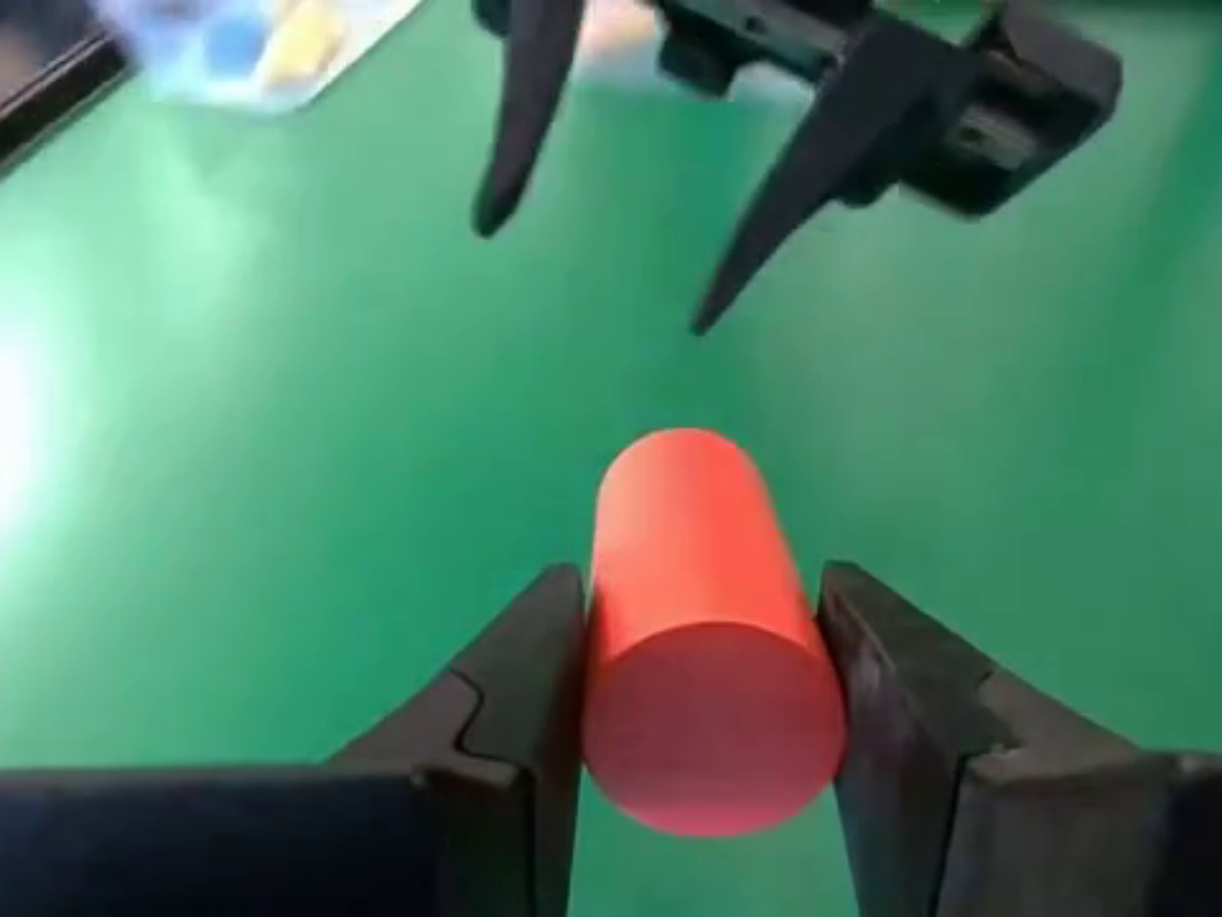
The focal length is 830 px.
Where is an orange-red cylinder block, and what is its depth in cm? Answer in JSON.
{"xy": [696, 599], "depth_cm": 8.9}
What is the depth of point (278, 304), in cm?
39.0
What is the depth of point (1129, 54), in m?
0.45
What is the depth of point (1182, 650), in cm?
25.2
